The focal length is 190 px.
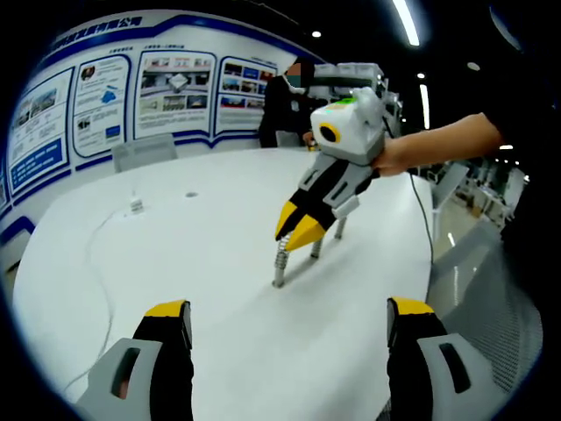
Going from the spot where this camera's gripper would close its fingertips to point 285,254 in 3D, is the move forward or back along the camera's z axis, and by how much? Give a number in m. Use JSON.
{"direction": "forward", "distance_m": 0.110}

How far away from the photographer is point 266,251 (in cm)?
32.2

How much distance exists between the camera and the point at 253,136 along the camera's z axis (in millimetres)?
2529

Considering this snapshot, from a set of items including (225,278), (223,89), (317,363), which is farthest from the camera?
(223,89)

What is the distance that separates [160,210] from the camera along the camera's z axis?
1.303 ft

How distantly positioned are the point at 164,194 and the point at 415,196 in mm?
1041

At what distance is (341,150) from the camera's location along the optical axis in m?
0.196

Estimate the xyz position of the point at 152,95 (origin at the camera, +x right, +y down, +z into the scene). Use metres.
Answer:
(-1.396, -1.258, 1.265)

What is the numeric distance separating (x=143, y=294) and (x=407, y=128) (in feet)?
17.509

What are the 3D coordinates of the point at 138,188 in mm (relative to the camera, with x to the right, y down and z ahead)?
(-527, -95, 504)

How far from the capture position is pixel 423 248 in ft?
1.196

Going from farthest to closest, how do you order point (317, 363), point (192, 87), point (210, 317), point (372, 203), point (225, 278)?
point (192, 87), point (372, 203), point (225, 278), point (210, 317), point (317, 363)

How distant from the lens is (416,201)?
0.693m

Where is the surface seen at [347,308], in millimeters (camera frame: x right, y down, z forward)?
(86, 130, 226)

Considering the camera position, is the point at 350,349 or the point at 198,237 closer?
the point at 350,349

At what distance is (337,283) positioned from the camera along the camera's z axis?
10.55 inches

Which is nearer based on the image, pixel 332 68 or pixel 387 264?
pixel 387 264

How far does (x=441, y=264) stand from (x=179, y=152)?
7.784 ft

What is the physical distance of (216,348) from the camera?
15.7 centimetres

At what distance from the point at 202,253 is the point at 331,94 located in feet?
13.030

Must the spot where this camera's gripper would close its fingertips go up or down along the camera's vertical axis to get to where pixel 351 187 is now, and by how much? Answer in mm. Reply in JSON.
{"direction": "up", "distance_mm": 89}

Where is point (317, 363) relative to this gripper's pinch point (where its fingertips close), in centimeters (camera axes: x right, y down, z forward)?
(3.2, 10.5, 3.9)

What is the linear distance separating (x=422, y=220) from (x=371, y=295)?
1.460 feet

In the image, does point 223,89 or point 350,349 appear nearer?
point 350,349

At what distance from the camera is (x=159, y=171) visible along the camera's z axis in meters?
0.681

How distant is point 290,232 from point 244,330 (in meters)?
0.134

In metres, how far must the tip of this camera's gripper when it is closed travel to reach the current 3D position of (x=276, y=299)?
0.131
